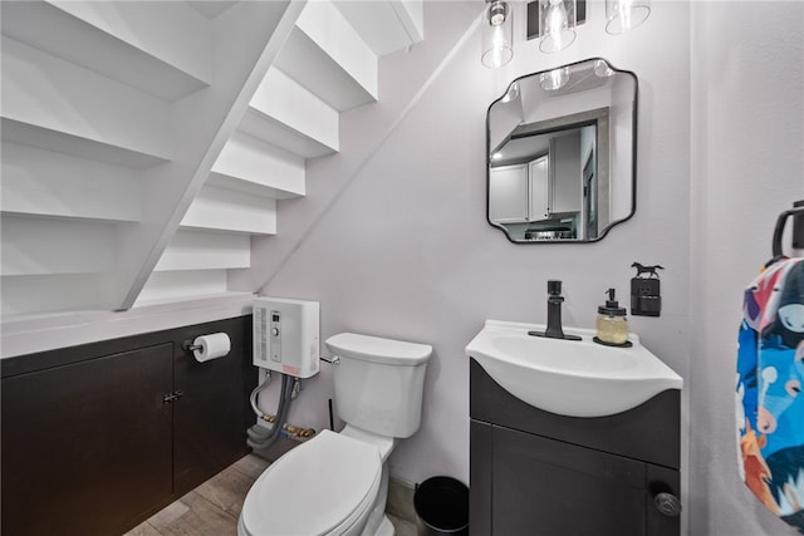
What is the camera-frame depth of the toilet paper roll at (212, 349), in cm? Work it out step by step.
Opposite edges: (190, 349), (230, 338)
Physical size across the line of sight ≈ 21.2 cm
Size in pixels = √((230 − 190)² + (349 − 338)²) = 41 px
Focal length ≈ 290 px
Distance = focal length × physical size / size in pixels = 290 × 21.2 / 41 = 150.0 cm
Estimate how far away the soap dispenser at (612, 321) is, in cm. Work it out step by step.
Opposite edges: (610, 288), (619, 347)
Physical size across the line of sight ≈ 19.3 cm
Size in pixels = √((619 − 610)² + (347 − 288)²) = 60 px
Distance = focal length × physical size / size in pixels = 290 × 19.3 / 60 = 93.3 cm
